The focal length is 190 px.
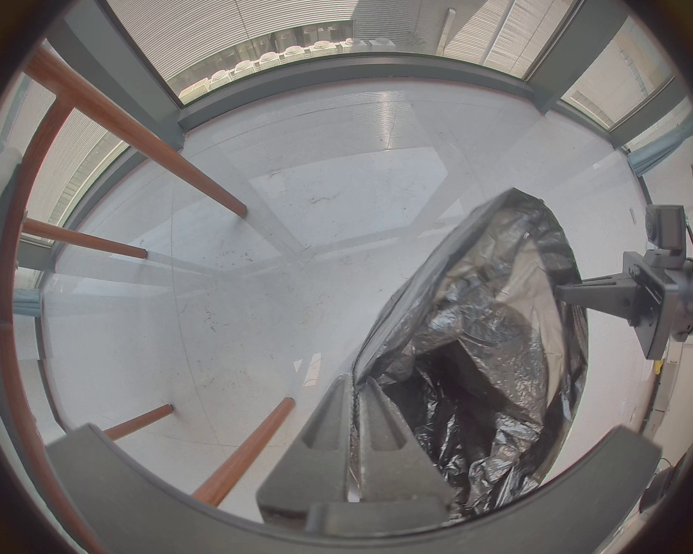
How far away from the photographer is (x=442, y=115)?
407 millimetres

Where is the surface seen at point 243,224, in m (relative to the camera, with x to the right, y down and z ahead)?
(-0.224, -0.114, 0.381)

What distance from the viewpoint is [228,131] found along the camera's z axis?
41.3 centimetres

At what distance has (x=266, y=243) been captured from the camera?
1.232 ft

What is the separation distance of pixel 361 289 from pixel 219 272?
303mm

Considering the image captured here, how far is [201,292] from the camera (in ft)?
1.201

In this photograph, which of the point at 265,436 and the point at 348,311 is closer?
the point at 265,436

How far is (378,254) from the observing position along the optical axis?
0.372m

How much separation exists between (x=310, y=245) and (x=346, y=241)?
0.233 ft

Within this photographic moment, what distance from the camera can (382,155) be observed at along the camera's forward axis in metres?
0.393

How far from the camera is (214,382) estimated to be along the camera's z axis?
345 mm

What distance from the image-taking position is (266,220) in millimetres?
381

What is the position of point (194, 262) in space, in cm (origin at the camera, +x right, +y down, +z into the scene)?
(-35.1, -3.3, 37.4)

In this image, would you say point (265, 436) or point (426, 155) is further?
point (426, 155)

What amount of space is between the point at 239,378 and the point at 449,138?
763mm

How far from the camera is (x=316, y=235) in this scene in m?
0.377

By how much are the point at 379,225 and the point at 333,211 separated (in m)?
0.097

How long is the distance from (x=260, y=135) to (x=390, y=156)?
337 mm

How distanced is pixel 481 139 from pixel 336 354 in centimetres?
67.0

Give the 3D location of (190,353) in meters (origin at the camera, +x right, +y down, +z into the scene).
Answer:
(-0.360, 0.177, 0.352)

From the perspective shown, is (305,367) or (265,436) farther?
(305,367)
